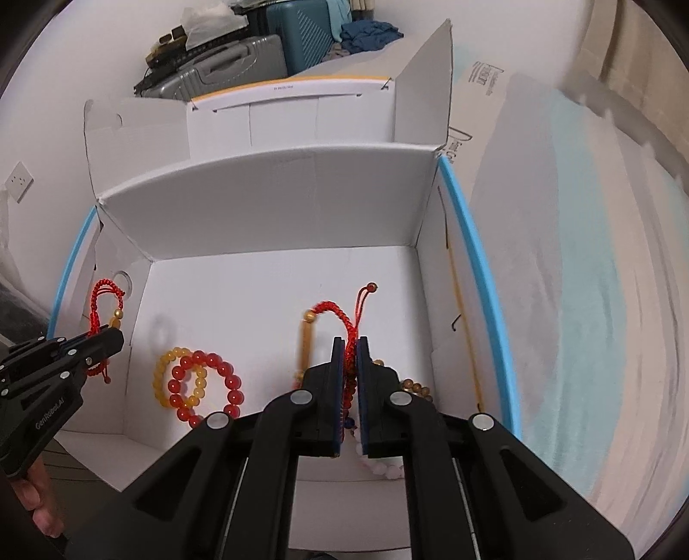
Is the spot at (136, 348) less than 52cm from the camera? Yes.
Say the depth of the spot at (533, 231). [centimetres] 29.1cm.
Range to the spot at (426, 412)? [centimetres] 7.0cm.
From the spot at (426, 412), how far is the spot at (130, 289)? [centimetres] 33.0cm.
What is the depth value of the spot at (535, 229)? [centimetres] 29.2cm.
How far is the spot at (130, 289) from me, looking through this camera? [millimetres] 233mm.
